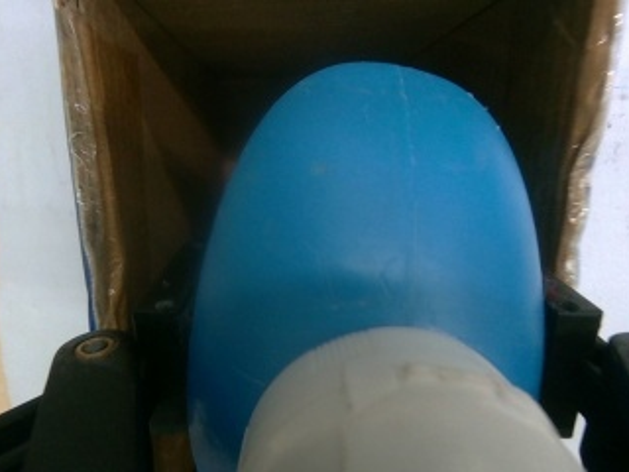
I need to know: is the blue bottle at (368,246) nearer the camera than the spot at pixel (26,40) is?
Yes
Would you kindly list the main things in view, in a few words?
Bottle with a cap, cardboard box, gripper fingers
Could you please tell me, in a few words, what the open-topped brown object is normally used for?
Storing or carrying things
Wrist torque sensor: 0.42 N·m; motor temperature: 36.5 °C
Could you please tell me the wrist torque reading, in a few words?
0.42 N·m
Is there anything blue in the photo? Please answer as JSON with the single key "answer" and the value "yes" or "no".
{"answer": "yes"}
